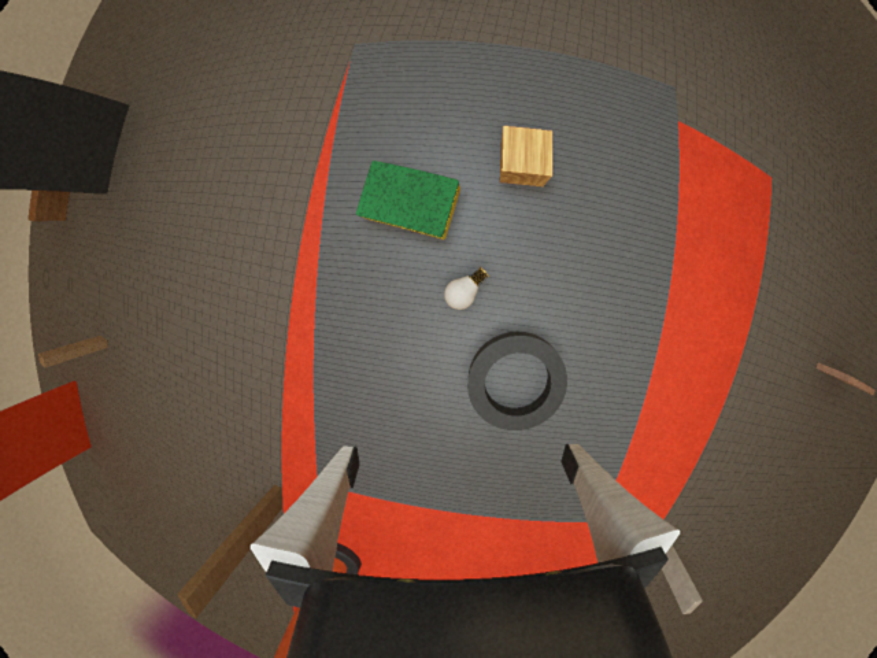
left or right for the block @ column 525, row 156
Hmm, right.
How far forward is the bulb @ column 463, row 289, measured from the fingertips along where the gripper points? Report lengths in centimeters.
Approximately 23.7 cm.
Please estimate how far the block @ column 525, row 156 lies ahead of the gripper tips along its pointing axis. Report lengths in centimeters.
Roughly 23.2 cm.
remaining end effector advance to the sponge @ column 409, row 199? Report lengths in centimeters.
25.3 cm in the pointing direction.
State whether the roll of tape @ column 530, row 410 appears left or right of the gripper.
Looks like right.
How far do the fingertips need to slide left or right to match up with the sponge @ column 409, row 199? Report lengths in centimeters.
It's 4.0 cm to the left.
